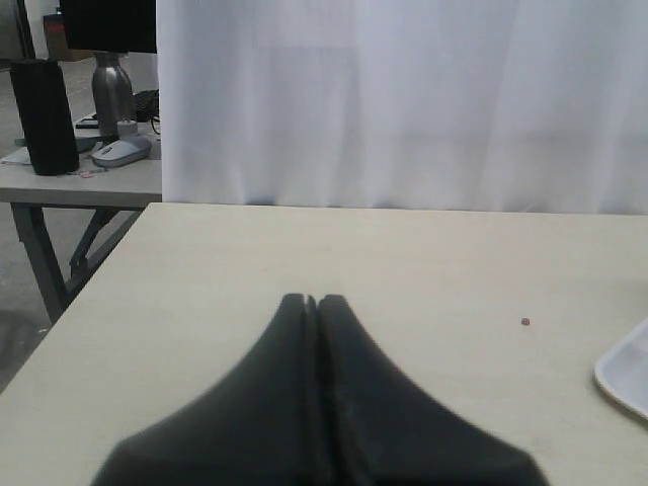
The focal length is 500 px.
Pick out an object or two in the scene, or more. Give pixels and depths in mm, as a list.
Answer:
- speaker (46, 115): 830 mm

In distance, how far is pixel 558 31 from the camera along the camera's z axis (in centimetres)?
59.2

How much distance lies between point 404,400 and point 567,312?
0.490m

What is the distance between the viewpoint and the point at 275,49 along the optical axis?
603 millimetres

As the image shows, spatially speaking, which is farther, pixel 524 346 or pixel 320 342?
pixel 524 346

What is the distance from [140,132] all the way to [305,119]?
581 mm

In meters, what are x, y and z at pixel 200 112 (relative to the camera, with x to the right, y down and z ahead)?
(-0.155, -0.138, 0.641)

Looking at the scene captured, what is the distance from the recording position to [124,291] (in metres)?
0.519

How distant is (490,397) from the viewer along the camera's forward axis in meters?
0.395

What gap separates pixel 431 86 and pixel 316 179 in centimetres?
19.4

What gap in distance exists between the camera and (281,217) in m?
0.681

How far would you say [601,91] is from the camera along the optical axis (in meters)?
0.627

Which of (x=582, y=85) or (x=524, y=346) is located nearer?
(x=524, y=346)

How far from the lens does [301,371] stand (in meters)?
0.079

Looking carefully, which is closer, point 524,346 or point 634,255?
point 524,346

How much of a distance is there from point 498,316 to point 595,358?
88mm

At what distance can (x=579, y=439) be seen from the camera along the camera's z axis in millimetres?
360

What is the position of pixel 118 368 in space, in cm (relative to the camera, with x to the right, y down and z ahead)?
(-16.9, 12.3, 41.8)
